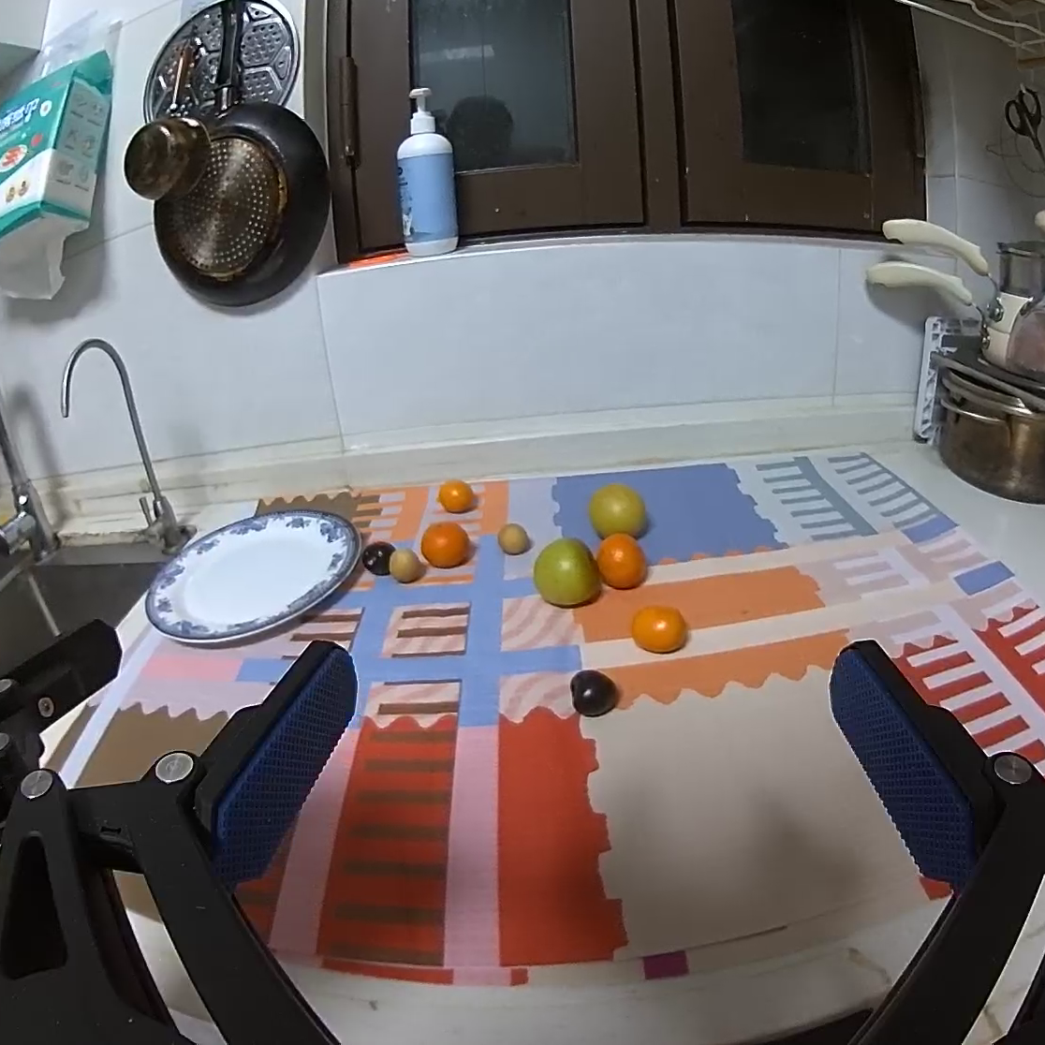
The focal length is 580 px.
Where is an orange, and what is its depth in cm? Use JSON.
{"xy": [621, 561], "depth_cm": 41.9}
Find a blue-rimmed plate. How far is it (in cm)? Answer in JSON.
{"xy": [165, 610], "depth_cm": 38.5}
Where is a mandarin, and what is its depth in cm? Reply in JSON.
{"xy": [658, 629], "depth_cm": 35.7}
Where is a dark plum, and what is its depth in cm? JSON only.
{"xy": [593, 692], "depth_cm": 31.1}
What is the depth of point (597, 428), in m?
0.632
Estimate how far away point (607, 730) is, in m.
0.304
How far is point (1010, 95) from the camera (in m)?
0.484
